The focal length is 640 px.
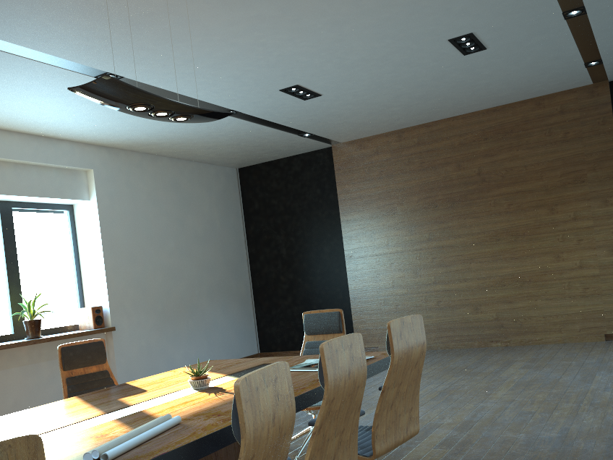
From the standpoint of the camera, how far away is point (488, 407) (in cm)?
596

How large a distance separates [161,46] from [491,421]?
4.50m

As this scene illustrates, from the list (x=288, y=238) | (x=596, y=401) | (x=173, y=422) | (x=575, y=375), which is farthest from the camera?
(x=288, y=238)

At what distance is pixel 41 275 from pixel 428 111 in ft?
20.1

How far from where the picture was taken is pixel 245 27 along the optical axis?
590 cm

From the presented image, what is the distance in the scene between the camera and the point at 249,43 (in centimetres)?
630

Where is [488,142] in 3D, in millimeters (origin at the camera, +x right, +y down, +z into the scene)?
(2835, -1349, 10200)

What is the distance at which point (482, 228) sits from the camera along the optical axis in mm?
10207

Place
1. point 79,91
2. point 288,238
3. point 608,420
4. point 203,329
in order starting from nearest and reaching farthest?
point 79,91 < point 608,420 < point 203,329 < point 288,238

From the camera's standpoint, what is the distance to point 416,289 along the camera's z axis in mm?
10705

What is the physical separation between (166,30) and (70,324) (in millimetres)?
5086

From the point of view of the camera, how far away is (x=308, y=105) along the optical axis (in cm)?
873

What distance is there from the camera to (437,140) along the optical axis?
34.7 ft

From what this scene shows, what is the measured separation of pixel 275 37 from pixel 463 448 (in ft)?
13.3

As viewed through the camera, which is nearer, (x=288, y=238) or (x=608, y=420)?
(x=608, y=420)

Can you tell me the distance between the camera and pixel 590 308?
944cm

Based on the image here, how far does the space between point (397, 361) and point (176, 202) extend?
26.2 ft

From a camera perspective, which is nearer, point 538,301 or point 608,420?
point 608,420

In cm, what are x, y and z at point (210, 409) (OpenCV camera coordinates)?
(-48, 90, 316)

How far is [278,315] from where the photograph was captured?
12098 mm

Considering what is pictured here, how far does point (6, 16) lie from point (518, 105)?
24.4ft

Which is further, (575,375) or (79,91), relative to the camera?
(575,375)

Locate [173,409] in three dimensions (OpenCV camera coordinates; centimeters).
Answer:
(-70, 94, 330)
